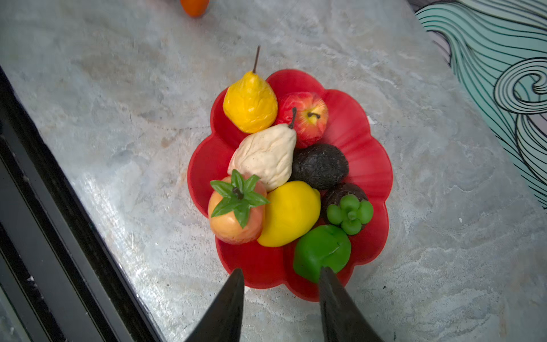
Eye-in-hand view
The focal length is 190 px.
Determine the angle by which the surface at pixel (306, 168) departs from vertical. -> Approx. 53 degrees
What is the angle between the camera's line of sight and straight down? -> Approx. 20 degrees
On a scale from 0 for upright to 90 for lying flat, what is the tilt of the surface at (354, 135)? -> Approx. 40 degrees
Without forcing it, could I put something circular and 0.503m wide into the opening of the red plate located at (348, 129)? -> No
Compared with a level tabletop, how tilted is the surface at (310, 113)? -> Approx. 9 degrees
